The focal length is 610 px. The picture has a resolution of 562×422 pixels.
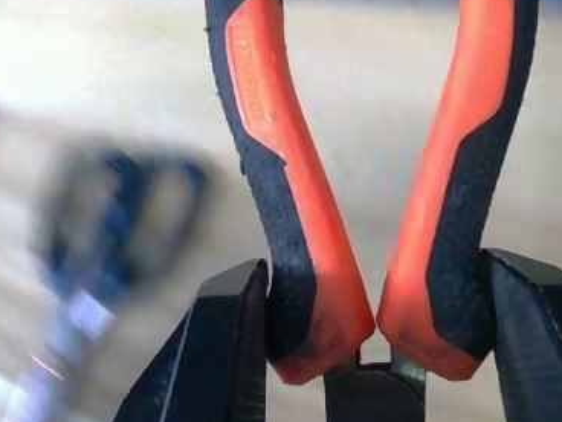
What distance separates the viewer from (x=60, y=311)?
0.290 meters

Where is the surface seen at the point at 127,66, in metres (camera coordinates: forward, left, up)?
(0.345, 0.086, 0.081)

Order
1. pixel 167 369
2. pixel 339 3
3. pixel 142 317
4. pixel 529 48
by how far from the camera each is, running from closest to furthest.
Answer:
pixel 167 369
pixel 529 48
pixel 142 317
pixel 339 3

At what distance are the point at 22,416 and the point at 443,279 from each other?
24.4cm

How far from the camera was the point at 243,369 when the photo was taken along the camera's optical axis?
0.076 meters

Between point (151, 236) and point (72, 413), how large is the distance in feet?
0.279

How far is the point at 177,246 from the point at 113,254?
0.110 ft

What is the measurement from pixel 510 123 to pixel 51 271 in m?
0.260

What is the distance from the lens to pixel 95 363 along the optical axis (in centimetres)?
27.1

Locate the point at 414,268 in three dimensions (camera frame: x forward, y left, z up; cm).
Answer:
(9.1, -2.0, -0.9)

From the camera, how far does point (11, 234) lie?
1.055 feet

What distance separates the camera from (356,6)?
1.003 feet

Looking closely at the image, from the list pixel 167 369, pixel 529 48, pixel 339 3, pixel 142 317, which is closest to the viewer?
pixel 167 369

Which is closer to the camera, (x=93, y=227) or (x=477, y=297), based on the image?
(x=477, y=297)

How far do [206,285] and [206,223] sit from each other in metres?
0.195

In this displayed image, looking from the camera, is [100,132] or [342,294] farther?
[100,132]

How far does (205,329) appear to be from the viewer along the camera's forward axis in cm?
7.7

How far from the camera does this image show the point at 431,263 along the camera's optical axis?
90 mm

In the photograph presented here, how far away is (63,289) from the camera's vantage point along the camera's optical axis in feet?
0.965

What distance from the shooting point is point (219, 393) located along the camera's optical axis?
68 mm

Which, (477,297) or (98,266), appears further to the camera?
(98,266)

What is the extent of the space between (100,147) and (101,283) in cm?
7.9

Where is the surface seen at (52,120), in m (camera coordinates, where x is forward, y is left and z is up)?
(0.348, 0.128, 0.051)
